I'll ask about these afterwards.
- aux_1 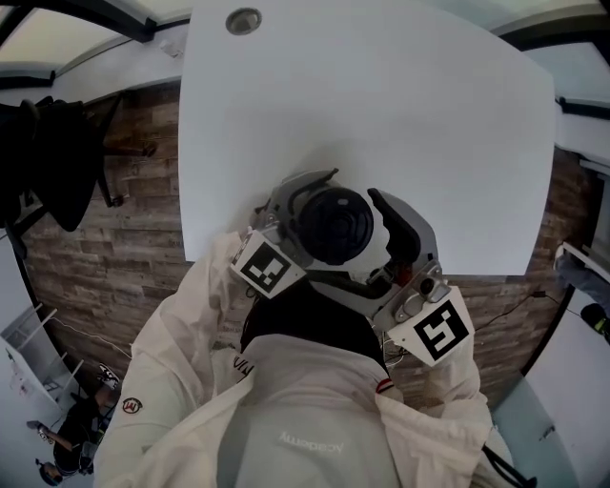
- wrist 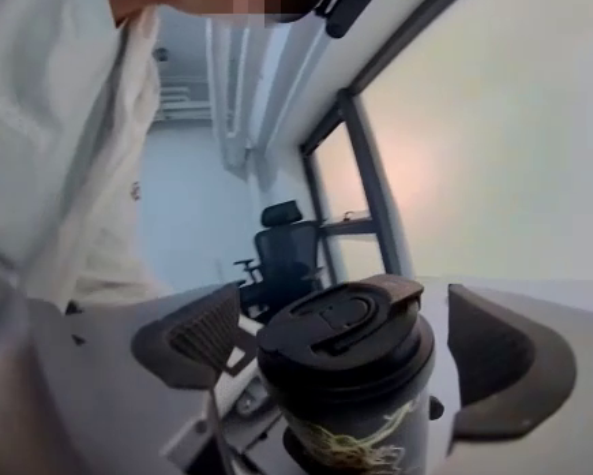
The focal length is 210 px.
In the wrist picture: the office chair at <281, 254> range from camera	1.58 meters
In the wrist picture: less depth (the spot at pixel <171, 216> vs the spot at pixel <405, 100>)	The spot at pixel <405, 100>
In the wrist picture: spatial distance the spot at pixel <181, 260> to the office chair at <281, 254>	1.86 meters
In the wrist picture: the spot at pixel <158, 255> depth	2.68 meters
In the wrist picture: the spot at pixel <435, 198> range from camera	0.83 meters
